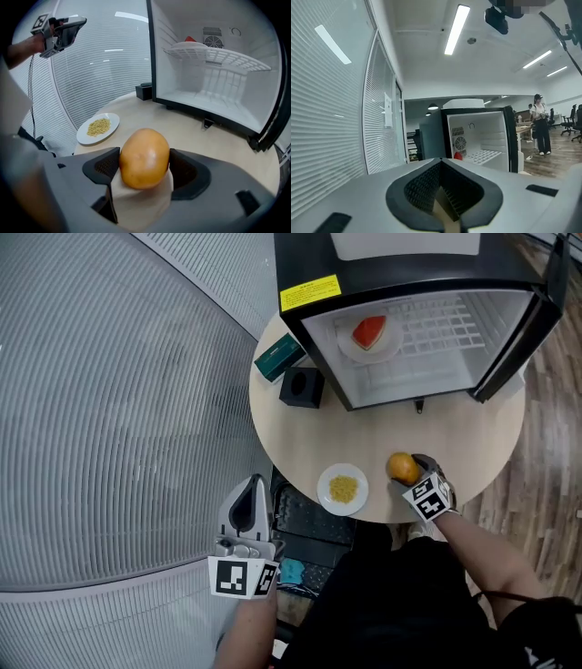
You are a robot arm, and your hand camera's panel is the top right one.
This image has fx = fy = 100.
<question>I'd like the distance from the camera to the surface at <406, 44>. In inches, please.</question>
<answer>90.4 in</answer>
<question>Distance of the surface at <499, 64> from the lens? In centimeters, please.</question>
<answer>336.3 cm</answer>
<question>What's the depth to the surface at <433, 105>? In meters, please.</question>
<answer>3.901 m</answer>
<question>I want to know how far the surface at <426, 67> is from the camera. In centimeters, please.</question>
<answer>318.5 cm</answer>
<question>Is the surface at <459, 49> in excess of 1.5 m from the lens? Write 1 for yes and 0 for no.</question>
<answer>1</answer>
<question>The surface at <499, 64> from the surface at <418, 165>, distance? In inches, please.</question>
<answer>190.0 in</answer>
